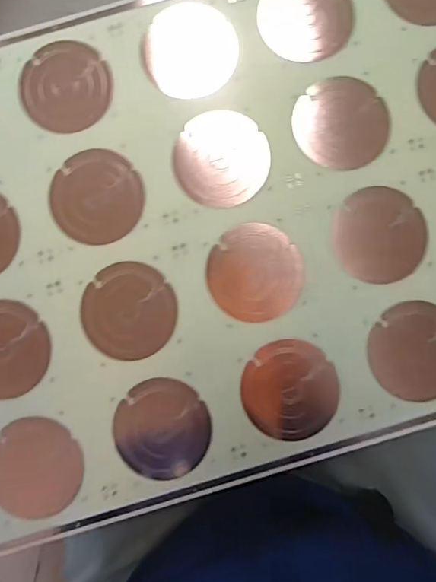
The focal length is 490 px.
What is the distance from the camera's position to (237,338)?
343mm

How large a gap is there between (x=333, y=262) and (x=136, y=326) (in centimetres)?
14.0

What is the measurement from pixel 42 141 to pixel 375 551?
0.406 metres

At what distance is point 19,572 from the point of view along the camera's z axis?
880 mm

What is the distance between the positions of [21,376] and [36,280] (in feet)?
0.206

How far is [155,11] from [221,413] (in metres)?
0.278

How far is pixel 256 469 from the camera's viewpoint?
1.172ft

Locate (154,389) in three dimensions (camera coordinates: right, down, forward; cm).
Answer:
(-4.1, 5.8, 35.2)

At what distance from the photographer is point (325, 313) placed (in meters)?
0.338

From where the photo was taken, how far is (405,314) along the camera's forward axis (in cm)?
33.6

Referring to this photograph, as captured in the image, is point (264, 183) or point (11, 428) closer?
point (264, 183)

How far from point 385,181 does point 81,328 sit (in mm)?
228

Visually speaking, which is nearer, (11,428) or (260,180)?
(260,180)

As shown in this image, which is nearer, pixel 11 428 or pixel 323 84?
pixel 323 84

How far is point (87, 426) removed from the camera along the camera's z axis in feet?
1.169

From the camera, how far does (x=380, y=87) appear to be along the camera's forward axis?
1.024 ft

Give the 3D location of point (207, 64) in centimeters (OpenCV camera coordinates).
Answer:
(-0.7, -15.8, 30.9)

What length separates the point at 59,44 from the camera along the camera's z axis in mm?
309

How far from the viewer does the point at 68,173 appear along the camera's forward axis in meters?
0.326

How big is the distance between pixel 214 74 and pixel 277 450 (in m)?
0.253

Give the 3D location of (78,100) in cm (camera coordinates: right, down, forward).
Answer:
(-9.6, -13.4, 31.7)
